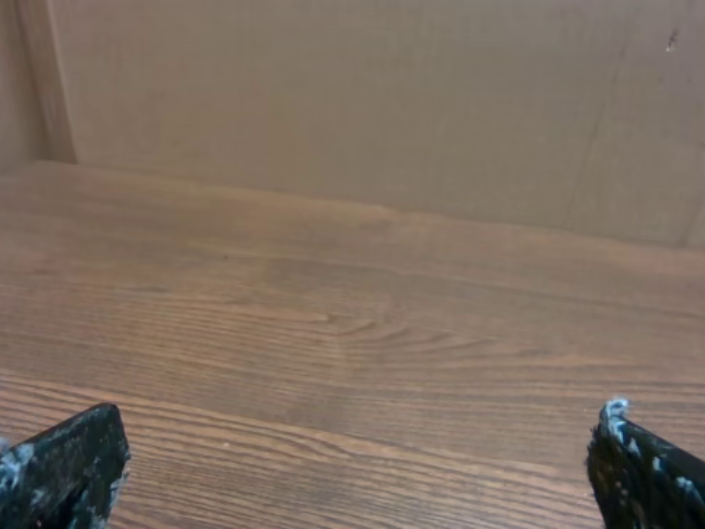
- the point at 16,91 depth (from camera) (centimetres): 64
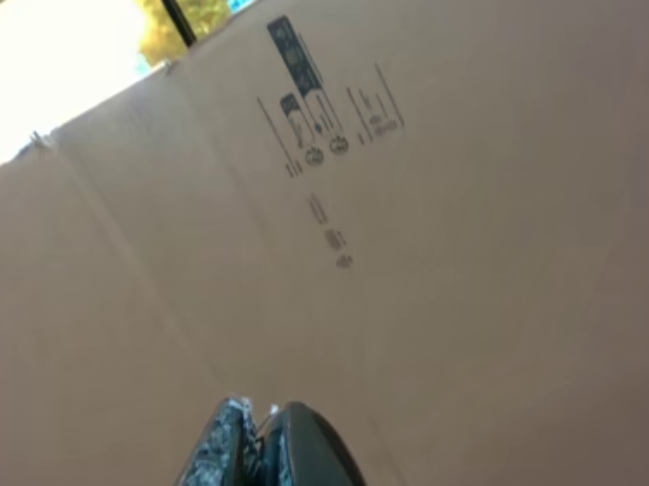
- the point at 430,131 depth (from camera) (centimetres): 48
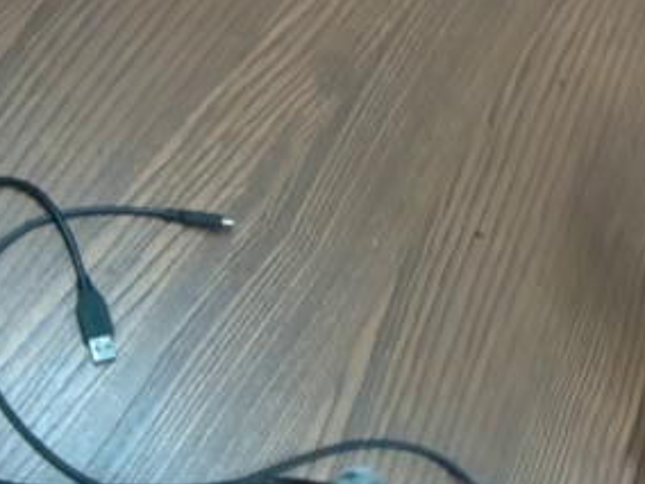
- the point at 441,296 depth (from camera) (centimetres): 47
